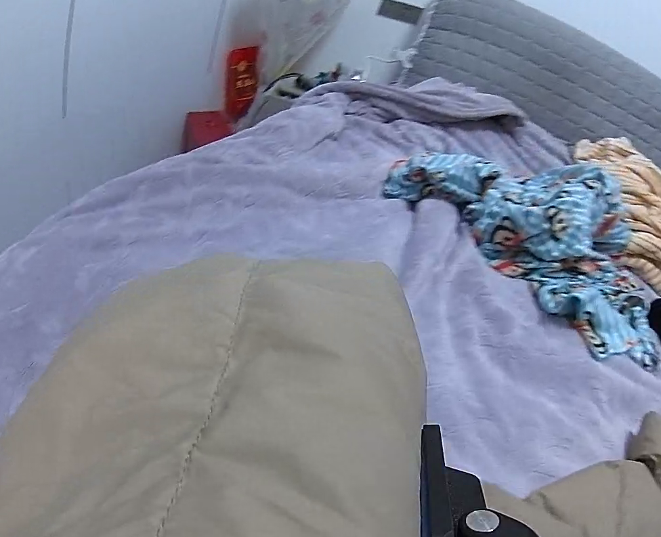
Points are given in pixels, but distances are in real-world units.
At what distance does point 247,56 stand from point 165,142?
511 millimetres

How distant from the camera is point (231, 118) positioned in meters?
1.803

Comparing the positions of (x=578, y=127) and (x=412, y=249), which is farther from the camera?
(x=578, y=127)

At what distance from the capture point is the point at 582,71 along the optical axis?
3.846ft

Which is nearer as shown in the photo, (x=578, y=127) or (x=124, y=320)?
(x=124, y=320)

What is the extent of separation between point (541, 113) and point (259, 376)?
147.4 cm

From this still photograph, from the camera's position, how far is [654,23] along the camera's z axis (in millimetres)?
1048

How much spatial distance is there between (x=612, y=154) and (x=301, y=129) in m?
0.840

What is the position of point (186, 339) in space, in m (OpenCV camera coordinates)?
(-0.054, 0.025, 0.148)

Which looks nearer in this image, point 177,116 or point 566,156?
point 566,156

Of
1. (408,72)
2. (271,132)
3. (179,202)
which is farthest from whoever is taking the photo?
(408,72)

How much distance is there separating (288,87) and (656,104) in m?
1.450

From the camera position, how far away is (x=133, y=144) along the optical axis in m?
1.550

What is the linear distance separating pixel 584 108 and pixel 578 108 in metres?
0.023

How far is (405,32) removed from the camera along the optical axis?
1549mm

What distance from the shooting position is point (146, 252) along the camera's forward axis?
1.316ft

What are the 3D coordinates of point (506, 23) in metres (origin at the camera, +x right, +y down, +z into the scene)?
(0.573, -0.916, 1.227)

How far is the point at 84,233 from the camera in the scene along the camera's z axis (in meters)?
0.396

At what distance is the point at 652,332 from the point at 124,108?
1755 millimetres

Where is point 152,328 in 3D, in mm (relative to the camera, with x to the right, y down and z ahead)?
(-72, 21, 156)

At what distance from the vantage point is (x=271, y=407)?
0.120 meters

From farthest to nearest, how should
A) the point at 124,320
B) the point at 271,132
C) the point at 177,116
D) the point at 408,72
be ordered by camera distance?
1. the point at 177,116
2. the point at 408,72
3. the point at 271,132
4. the point at 124,320

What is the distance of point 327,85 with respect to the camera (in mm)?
908
